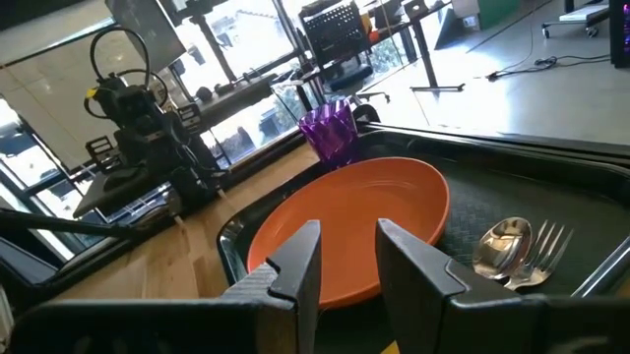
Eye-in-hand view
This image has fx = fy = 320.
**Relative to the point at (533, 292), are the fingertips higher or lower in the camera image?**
In the camera image, the fingertips appear higher than the point at (533, 292).

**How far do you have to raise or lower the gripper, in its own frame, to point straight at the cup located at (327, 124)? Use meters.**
In gripper coordinates, the vertical correction needed to align with the cup located at (327, 124) is 0.041 meters down.

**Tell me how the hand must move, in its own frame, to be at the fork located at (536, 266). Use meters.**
Shift 0.165 meters right, 0.102 meters down and 0.120 meters forward.

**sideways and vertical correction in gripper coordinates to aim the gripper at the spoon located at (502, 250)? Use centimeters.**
Move 14.1 centimeters right and 9.4 centimeters down.

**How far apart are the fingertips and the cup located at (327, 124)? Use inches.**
It's 15.9 inches.

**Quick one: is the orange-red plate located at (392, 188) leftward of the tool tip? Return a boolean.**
false

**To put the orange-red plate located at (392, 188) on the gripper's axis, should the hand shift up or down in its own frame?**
Move down.

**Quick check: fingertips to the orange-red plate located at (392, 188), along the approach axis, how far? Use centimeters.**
I'd say 30.3 centimeters.

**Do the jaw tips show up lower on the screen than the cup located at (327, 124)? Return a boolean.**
True.

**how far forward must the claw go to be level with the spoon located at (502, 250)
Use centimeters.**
It's 13.1 centimeters.

